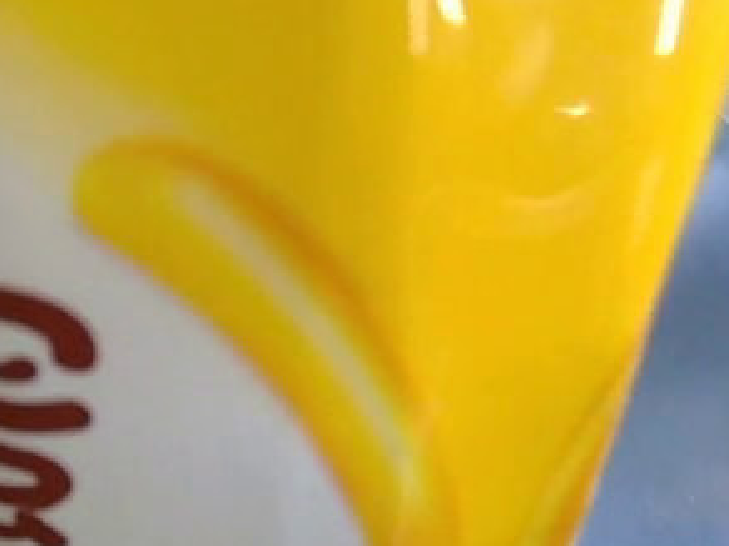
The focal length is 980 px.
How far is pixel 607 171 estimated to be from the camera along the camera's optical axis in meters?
0.058

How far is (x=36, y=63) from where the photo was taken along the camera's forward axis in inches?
1.85

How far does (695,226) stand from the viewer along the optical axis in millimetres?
723

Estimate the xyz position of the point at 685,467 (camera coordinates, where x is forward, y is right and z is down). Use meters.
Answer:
(0.621, 0.197, 0.121)

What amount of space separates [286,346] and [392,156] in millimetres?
12

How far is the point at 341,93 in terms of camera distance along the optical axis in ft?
0.161

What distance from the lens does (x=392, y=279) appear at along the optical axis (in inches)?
2.16

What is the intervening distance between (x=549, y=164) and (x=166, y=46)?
0.022 meters

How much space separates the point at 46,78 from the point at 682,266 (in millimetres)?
686

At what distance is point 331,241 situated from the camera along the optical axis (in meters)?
0.053

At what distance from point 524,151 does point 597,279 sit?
0.037ft

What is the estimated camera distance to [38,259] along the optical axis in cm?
5.1

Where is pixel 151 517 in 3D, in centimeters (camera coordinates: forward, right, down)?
(6.0, -1.4, 1.6)

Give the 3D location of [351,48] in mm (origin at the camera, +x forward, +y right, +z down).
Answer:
(48, -1, -10)

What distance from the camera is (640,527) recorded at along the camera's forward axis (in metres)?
0.572

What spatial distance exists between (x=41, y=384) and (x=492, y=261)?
27 millimetres

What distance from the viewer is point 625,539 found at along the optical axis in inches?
22.05

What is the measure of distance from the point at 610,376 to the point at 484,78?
26 millimetres
